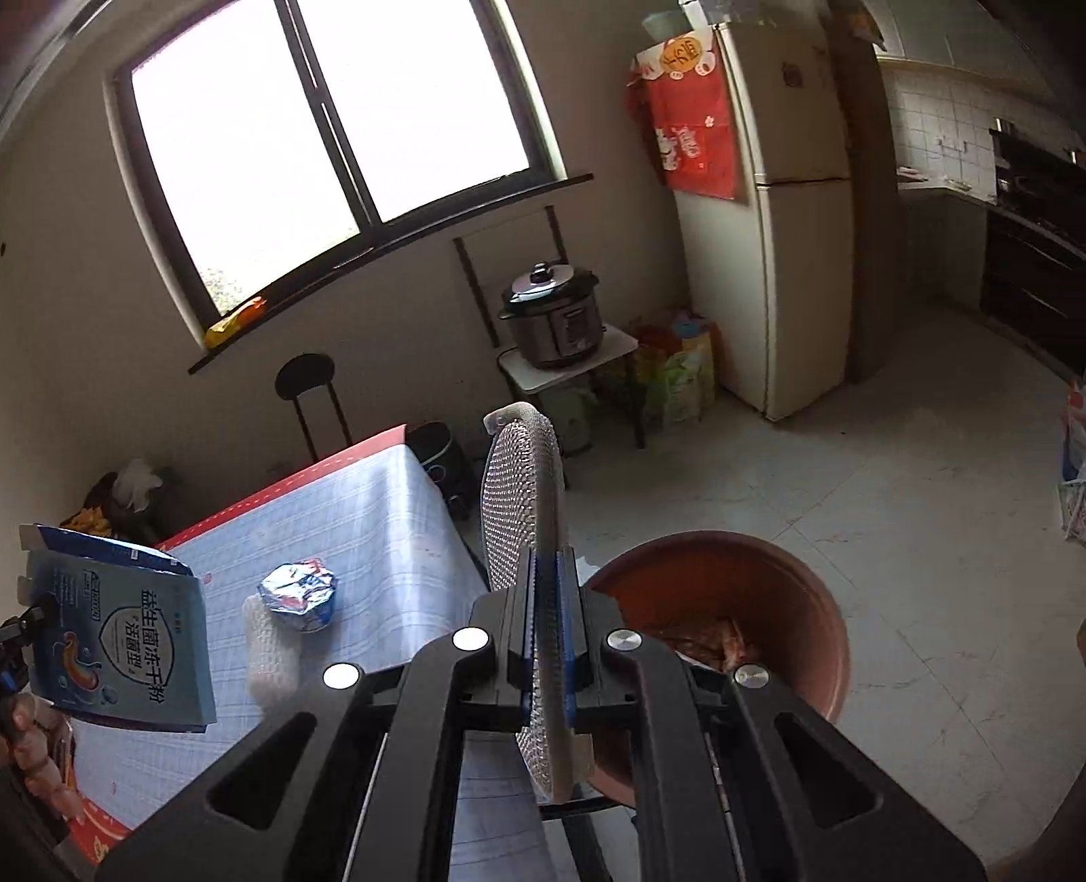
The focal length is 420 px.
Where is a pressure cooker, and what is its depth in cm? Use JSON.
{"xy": [554, 318], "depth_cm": 111.4}
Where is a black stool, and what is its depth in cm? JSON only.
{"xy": [305, 374], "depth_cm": 112.1}
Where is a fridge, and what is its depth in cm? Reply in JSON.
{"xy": [780, 224], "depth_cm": 92.1}
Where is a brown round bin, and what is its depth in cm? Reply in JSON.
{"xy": [807, 610], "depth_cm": 29.9}
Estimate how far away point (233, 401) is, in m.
1.214
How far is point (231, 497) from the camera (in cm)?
138.2
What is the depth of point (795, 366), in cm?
124.2
